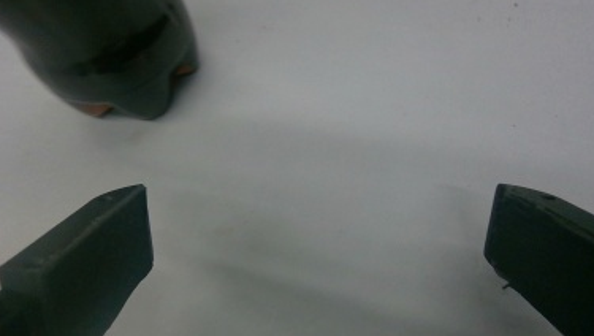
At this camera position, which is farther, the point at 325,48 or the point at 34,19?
the point at 325,48

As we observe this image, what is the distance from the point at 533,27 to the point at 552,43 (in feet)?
0.036

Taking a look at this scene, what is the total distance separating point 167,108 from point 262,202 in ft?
0.206

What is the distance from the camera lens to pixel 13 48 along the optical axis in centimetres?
17.8

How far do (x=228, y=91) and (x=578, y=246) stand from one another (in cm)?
12.5

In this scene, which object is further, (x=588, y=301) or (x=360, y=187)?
(x=360, y=187)

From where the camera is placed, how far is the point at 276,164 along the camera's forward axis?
127mm

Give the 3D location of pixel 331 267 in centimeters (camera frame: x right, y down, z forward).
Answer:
(1.1, 3.1, 10.6)

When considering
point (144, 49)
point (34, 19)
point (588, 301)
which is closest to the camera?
point (588, 301)

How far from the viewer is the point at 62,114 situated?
15.1 centimetres

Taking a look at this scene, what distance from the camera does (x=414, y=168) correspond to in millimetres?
121

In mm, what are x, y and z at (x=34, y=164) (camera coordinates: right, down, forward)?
(-109, -2, 138)

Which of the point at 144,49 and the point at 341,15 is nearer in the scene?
the point at 144,49

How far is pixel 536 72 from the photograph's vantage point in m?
0.137

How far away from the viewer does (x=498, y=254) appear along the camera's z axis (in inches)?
3.40

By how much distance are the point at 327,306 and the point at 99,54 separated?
4.32 inches

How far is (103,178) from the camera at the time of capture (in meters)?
0.131

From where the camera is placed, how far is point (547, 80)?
0.135 meters

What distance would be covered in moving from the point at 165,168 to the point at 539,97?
5.63 inches

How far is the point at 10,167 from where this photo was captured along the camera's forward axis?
139mm

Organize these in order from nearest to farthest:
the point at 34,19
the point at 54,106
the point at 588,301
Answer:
the point at 588,301 → the point at 34,19 → the point at 54,106

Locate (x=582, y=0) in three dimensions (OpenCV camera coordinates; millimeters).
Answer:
(123, -72, 155)

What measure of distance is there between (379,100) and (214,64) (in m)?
0.076
